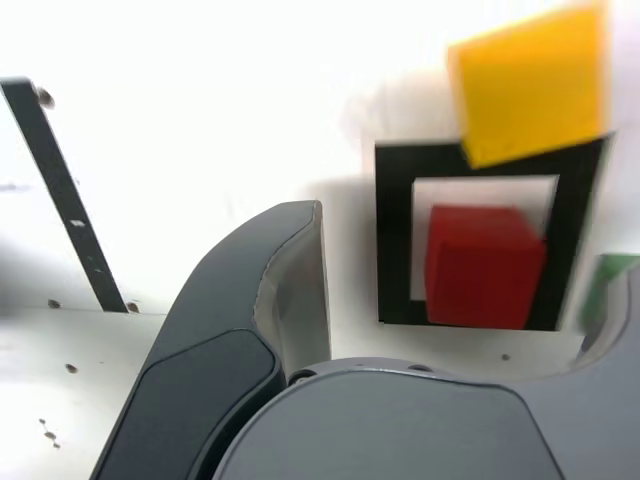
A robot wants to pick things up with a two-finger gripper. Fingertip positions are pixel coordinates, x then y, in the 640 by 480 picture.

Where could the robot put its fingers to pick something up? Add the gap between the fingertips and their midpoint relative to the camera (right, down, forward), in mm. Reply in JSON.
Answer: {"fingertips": [[397, 246], [550, 259]], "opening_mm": 71, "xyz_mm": [74, 6, 187]}

